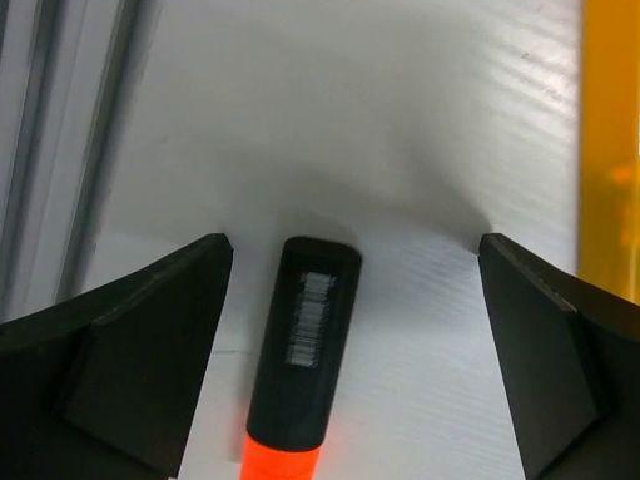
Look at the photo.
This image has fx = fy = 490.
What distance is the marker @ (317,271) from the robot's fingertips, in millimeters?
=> 15
